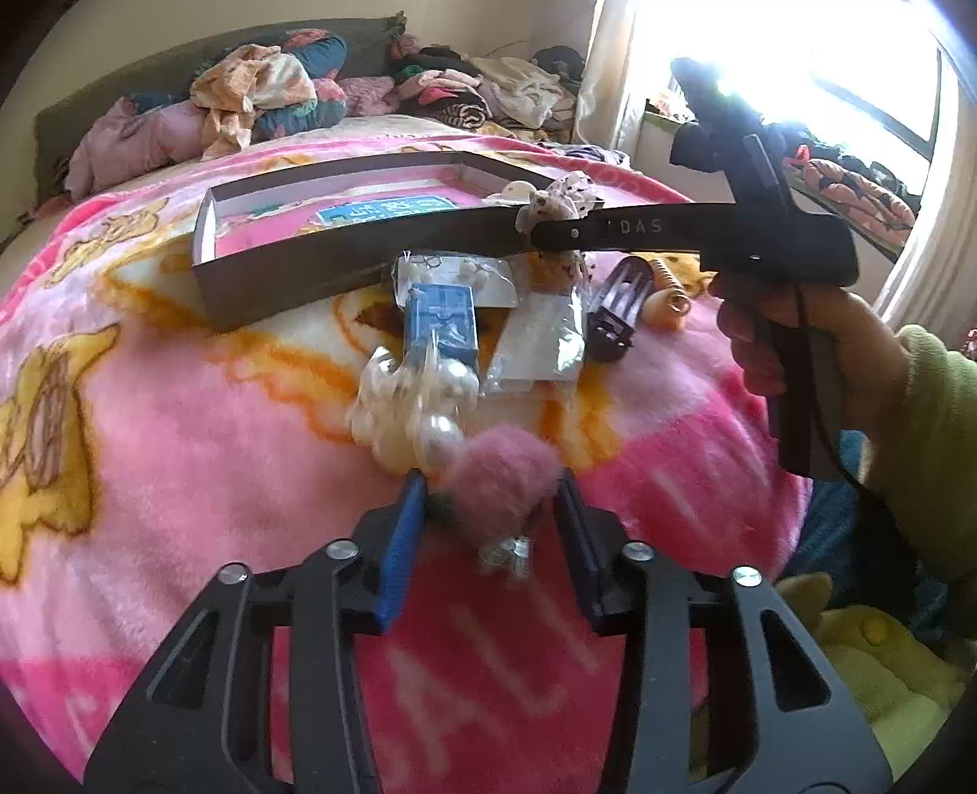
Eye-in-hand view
How wide does the pink pompom at (504, 473) measure? (Unit: inches)
Answer: 1.5 inches
Give me the range from the camera to the pink pompom at (504, 473). (Unit: inches)
Answer: 4.2 inches
